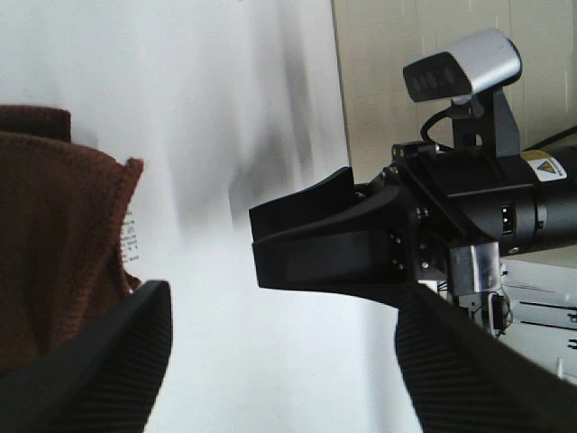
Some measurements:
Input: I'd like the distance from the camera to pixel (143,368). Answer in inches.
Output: 3.9 in
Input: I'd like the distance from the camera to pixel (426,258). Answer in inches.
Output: 8.0 in
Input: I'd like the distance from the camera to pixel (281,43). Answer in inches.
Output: 13.4 in
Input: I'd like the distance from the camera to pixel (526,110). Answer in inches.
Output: 13.6 in
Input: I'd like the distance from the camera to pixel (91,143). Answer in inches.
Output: 8.4 in
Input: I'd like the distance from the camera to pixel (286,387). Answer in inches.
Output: 13.6 in
